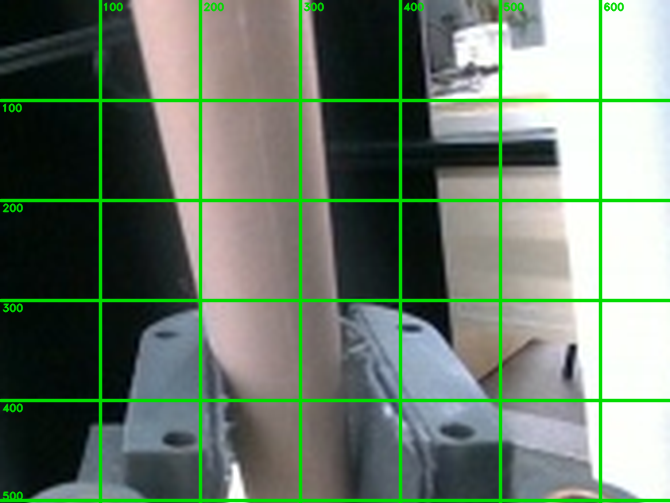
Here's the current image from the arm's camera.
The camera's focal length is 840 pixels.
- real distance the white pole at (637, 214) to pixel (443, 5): 2.12 m
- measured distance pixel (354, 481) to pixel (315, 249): 0.03 m
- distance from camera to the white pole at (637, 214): 0.11 m
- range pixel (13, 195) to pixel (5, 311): 0.19 m
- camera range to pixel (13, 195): 1.31 m
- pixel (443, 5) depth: 2.14 m
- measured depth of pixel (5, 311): 1.31 m
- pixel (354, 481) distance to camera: 0.10 m
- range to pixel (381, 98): 1.34 m
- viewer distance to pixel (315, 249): 0.09 m
